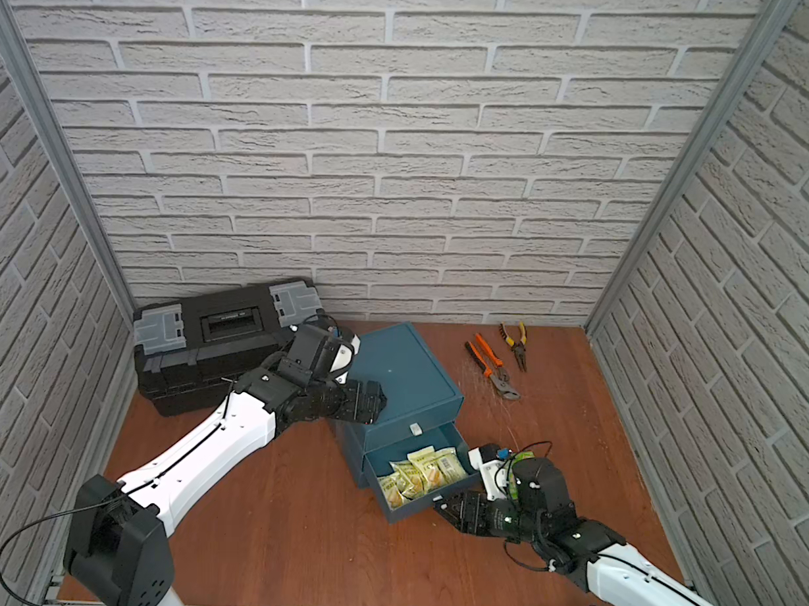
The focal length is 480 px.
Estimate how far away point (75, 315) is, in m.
0.990
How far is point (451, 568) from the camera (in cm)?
85.4
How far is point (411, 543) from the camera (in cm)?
88.7
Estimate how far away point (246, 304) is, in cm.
102.5
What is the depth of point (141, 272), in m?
1.147
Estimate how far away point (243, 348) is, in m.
0.957
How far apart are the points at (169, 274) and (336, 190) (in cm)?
46.3
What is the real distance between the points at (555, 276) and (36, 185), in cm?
111.4
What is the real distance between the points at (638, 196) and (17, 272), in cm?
119.7
